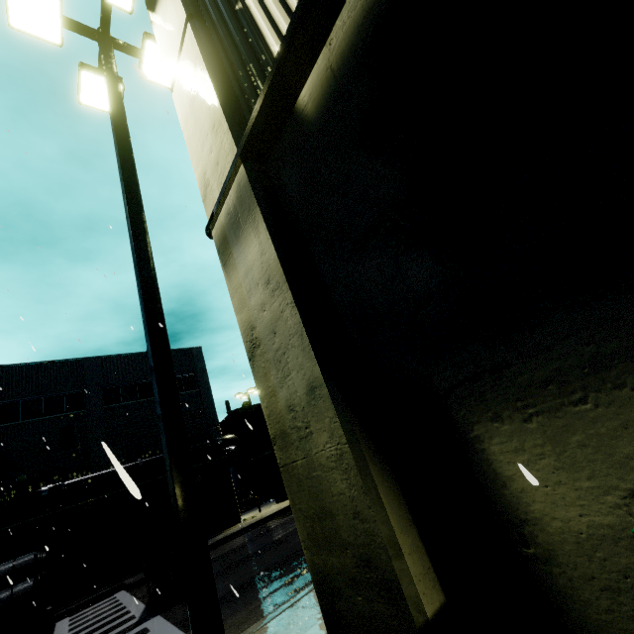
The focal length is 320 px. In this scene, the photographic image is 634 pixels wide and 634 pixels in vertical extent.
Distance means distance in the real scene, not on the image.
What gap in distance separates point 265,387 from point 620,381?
7.08 ft

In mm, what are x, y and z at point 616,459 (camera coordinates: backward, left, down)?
(-1124, -1063, 504)

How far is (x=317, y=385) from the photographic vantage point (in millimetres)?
2096

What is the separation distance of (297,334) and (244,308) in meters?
0.85

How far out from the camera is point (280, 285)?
2.39m

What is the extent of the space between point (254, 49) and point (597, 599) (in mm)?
4334

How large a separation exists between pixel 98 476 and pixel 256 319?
950 inches

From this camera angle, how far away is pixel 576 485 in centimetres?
122

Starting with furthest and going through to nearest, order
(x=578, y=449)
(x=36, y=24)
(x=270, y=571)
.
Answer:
(x=270, y=571)
(x=36, y=24)
(x=578, y=449)

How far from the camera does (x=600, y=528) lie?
1.17 m

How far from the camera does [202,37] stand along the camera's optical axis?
3.60 metres

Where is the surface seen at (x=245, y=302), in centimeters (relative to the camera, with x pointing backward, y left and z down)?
(-287, 65, -13)

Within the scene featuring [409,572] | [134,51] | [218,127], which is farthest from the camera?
[134,51]

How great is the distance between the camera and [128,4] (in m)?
5.11

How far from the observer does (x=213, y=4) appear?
3.68 meters

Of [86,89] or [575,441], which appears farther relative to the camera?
[86,89]

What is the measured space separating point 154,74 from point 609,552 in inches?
332

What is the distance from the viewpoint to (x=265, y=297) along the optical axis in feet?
8.45

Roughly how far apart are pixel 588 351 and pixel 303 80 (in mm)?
2512

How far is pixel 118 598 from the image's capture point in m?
15.4

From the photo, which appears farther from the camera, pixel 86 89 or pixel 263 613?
pixel 263 613

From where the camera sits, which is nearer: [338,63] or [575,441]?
[575,441]

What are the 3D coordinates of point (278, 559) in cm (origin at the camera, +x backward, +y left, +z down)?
(-1110, 134, 848)
